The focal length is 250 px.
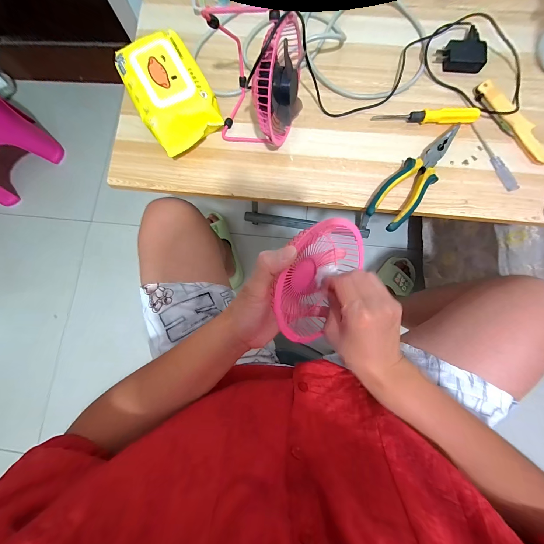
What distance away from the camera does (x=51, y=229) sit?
1318 millimetres

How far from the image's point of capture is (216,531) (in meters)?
0.15

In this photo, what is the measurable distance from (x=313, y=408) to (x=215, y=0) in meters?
0.64

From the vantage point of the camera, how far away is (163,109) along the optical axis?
13.19 inches

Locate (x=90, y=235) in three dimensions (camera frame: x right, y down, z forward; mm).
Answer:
(-718, -145, 971)

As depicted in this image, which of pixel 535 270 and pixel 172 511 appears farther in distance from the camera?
pixel 535 270

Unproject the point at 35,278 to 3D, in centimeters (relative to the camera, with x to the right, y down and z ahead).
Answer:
(-124.0, 3.6, 129.1)

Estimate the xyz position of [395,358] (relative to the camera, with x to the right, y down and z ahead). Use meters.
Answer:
(0.124, 0.086, 0.246)

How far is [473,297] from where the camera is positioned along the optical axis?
39.0cm

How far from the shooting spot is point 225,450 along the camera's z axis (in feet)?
0.67

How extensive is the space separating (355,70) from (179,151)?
1.015 feet

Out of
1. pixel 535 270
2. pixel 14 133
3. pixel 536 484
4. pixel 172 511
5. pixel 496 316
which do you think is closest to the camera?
pixel 172 511

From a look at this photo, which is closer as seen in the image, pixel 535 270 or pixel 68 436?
pixel 68 436

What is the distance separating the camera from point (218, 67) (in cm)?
39.8

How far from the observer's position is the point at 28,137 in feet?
2.78

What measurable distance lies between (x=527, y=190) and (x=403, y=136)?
0.658 ft

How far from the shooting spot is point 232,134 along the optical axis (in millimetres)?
385

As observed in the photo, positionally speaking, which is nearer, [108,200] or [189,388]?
[189,388]

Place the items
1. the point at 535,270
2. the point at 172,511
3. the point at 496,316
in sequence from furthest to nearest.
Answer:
the point at 535,270 > the point at 496,316 > the point at 172,511

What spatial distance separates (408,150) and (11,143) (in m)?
1.18

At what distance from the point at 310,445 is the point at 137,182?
1.376 ft

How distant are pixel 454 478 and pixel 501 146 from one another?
44.0cm

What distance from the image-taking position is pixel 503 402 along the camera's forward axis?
321 mm
